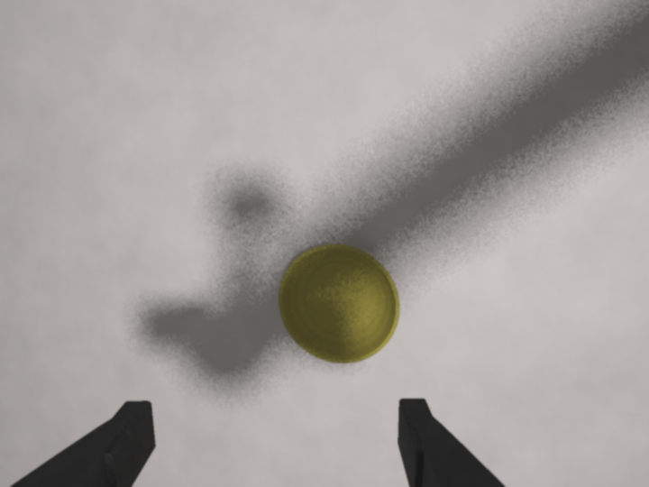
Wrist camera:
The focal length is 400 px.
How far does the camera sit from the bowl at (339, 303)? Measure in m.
approximately 0.329 meters

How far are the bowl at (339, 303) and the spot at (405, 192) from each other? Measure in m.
approximately 0.103 meters

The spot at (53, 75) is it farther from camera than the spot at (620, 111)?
yes

